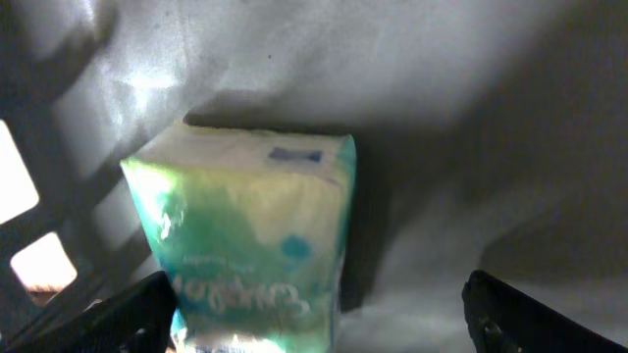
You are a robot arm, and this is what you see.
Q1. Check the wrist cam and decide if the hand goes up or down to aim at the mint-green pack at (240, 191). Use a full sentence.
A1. Pointing the TCP at the mint-green pack means moving it in the image up.

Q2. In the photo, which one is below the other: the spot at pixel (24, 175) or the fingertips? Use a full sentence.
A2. The fingertips appear below the spot at pixel (24, 175) in the photo.

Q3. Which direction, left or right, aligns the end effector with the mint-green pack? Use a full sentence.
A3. In the photo, the mint-green pack is found to the left of the gripper.

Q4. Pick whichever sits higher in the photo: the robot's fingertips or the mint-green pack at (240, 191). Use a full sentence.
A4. In the photo, the mint-green pack at (240, 191) appears higher than the robot's fingertips.

